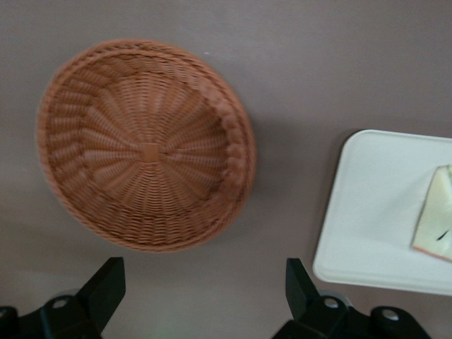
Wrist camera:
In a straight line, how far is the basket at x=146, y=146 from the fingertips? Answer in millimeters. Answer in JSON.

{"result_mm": 273}

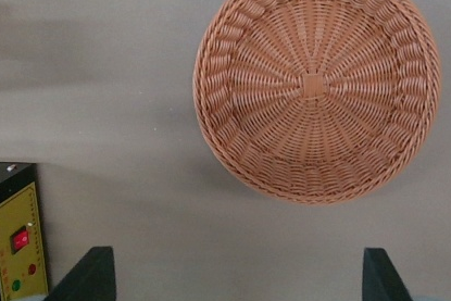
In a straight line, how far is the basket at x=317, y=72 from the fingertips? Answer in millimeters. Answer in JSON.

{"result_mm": 395}

